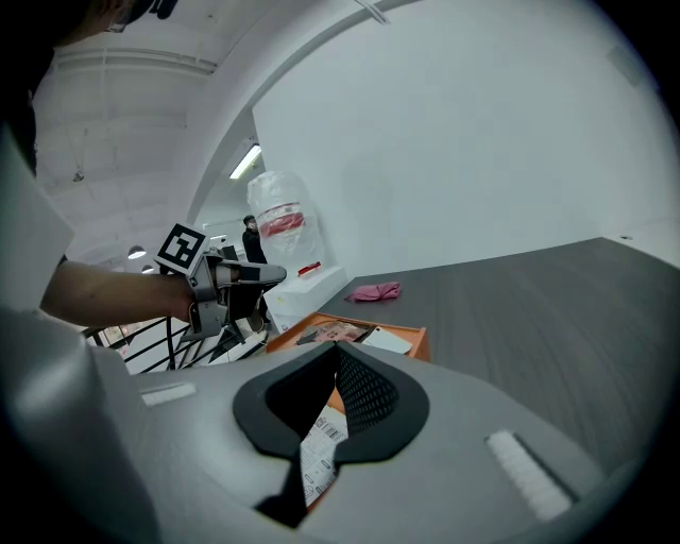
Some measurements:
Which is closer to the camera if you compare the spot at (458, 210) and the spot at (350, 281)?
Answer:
spot at (458, 210)
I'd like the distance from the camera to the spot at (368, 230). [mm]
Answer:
673
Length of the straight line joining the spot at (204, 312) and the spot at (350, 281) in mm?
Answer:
647
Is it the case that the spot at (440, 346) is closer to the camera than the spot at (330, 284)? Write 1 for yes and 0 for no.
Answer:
1
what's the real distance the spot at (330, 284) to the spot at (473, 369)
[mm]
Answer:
527
